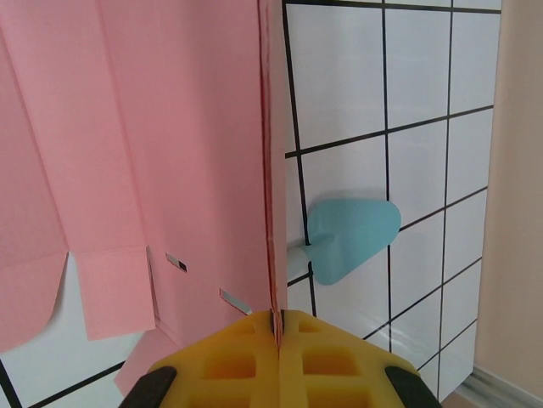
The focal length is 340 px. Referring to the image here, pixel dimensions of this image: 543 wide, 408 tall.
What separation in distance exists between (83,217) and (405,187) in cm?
27.7

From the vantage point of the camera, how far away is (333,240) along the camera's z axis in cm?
26.4

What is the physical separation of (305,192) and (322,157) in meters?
0.030

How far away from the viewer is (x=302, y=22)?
227 millimetres

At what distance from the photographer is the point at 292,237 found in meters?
0.257

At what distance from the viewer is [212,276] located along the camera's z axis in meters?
0.147

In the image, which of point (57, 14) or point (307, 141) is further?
point (307, 141)

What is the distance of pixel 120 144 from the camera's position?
16.9 centimetres

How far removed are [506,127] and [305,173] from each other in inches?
12.70

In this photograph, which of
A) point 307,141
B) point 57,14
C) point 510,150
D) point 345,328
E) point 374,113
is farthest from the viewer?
point 510,150

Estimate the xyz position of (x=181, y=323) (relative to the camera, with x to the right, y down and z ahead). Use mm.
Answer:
(-49, 63, 182)

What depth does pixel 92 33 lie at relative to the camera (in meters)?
0.153

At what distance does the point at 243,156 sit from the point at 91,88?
0.322 feet

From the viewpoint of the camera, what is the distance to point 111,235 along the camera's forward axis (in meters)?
0.177

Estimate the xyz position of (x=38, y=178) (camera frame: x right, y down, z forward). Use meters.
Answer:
(-0.109, -0.013, 0.155)

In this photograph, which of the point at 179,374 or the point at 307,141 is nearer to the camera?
the point at 179,374

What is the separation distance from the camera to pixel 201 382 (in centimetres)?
5.9
